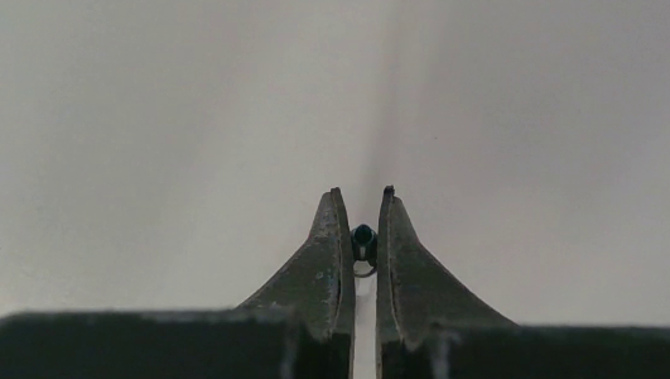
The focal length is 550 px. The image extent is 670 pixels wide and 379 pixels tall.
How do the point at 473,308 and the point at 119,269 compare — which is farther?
the point at 119,269

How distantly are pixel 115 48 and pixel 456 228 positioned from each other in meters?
0.16

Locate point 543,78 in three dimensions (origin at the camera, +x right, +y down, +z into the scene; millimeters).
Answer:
(93, -49, 234)

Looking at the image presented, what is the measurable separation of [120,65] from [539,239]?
0.19 m

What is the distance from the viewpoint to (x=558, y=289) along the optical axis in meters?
0.25

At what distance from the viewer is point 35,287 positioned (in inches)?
8.66

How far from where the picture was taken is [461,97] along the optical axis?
23.1 centimetres

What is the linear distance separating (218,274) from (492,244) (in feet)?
0.39

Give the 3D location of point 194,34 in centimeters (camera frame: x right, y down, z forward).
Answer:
(-5.4, -6.0, 21.1)

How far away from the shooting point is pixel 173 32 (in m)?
0.21

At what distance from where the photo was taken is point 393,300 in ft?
0.27

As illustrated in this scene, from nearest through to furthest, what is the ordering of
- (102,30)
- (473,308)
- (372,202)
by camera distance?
(473,308) → (102,30) → (372,202)

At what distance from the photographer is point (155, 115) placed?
21.5 cm

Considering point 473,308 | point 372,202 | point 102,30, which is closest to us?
point 473,308

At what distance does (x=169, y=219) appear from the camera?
0.730 feet

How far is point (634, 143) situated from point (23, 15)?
0.26 m

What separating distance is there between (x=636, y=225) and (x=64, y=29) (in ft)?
0.86

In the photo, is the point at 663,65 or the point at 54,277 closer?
the point at 54,277

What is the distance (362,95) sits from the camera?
224 mm

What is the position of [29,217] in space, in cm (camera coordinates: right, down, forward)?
(-11.5, 1.0, 21.5)

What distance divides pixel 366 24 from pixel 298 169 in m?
0.07

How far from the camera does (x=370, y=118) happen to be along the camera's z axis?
22.7 cm

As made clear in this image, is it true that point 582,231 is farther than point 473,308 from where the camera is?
Yes
